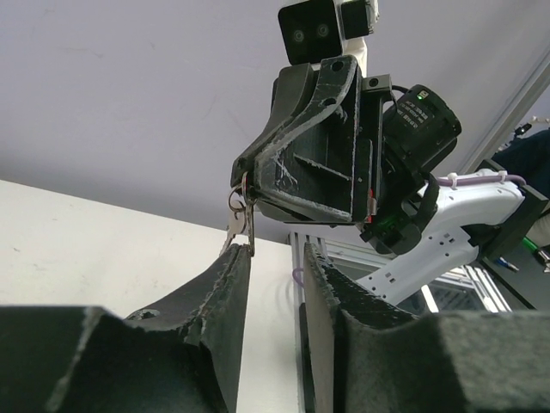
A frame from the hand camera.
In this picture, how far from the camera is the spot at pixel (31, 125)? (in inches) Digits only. 25.8
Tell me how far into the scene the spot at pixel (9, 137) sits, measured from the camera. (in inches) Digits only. 26.5
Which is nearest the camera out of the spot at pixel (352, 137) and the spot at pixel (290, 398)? spot at pixel (352, 137)
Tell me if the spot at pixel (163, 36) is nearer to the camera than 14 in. no
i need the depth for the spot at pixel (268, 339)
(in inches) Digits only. 22.8
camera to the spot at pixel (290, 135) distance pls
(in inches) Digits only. 6.3
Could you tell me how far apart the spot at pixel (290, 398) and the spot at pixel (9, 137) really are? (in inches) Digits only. 28.7
